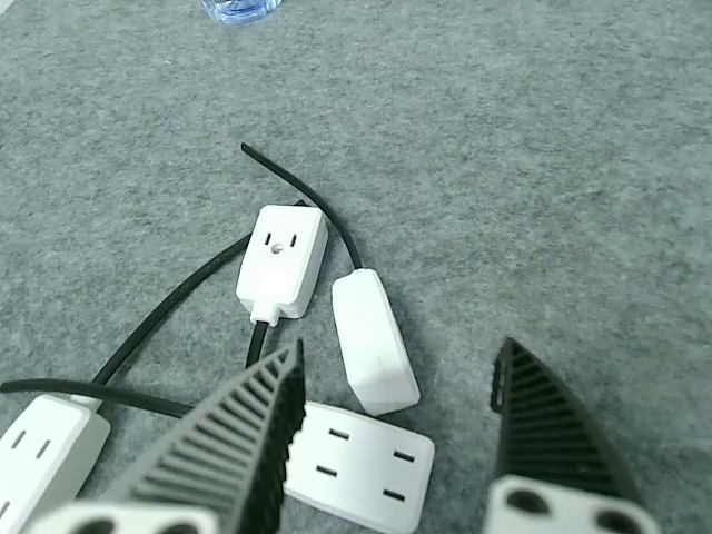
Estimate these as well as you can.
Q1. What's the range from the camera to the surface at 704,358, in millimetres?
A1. 188 millimetres

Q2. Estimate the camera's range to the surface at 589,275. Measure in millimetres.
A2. 215 millimetres

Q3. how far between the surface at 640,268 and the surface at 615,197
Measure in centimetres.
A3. 4.2 centimetres

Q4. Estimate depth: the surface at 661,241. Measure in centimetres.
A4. 22.0 centimetres

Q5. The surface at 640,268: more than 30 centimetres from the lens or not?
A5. no

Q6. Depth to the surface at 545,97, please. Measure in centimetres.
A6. 28.7 centimetres

